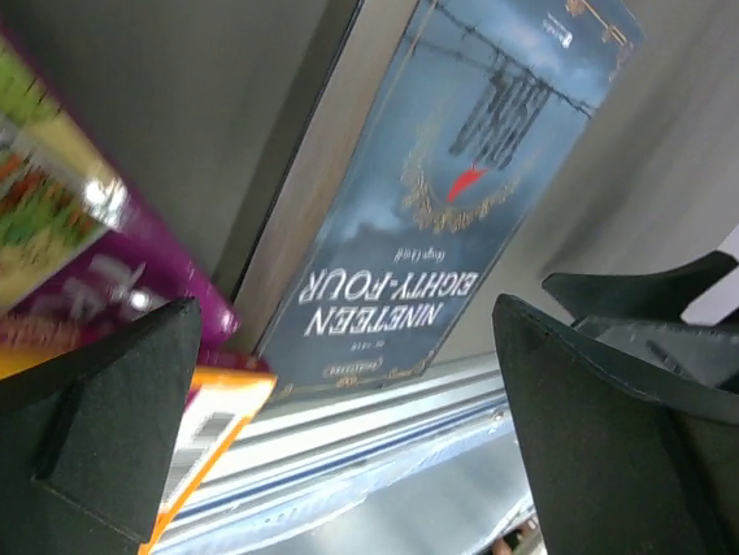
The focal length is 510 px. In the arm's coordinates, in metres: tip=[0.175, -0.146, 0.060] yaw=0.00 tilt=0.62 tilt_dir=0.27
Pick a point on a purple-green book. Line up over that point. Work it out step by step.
Purple-green book: at (24, 216)
Going straight down, the gripper lands at: (272, 230)
Offset right in the image ~ -0.066 m
Offset up in the image ~ 0.044 m
Image right, in the arm's axes = (cos(yaw), sin(yaw)) = (cos(0.00), sin(0.00)) = (1.000, 0.000)
Image up, in the arm's axes = (-sin(yaw), cos(yaw)) = (0.000, 1.000)
Move = offset right * image right + offset up * image up = -0.066 * (1.000, 0.000) + 0.044 * (0.000, 1.000) = (-0.066, 0.044) m
Target = tip + move = (0.175, -0.146) + (-0.066, 0.044) = (0.109, -0.102) m
Length of the move = sqrt((-0.066)**2 + 0.044**2) = 0.079 m
Already lined up (within 0.02 m)? 0.079 >= 0.02, so no
